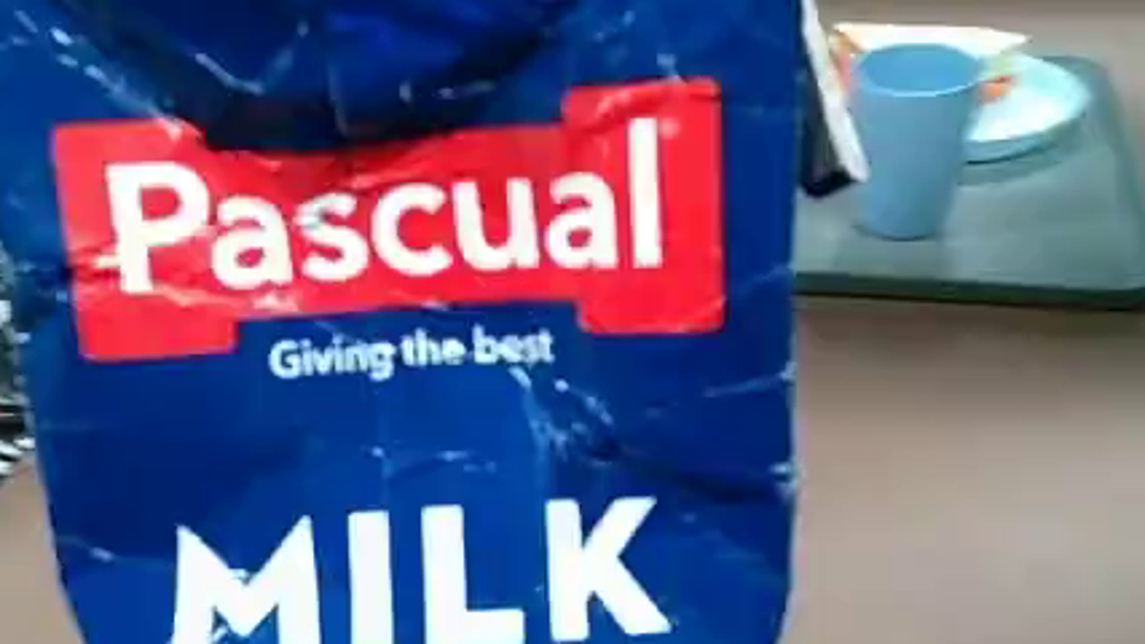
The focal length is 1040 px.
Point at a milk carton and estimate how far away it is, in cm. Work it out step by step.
Location: (360, 422)
Endpoints: (33, 418), (792, 418)
Apparent size = 792 - 33 = 759 px
True size ≈ 5.9 cm
Distance from the camera = focal length * true size / apparent size = 1040 * 5.9 / 759 = 8.1 cm
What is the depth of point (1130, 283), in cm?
59.6
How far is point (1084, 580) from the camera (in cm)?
46.1
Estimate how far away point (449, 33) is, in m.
0.075
